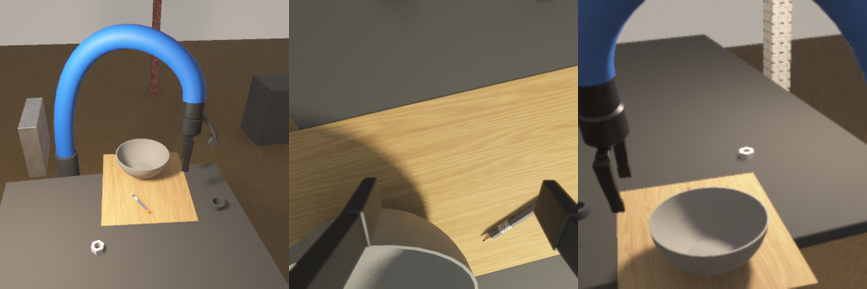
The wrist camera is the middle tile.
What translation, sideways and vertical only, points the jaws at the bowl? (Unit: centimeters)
5.6 left, 19.3 down
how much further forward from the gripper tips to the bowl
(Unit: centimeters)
8.6
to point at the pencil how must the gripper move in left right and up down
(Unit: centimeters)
8.4 right, 14.0 down
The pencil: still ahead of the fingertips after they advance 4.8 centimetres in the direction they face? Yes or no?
Yes
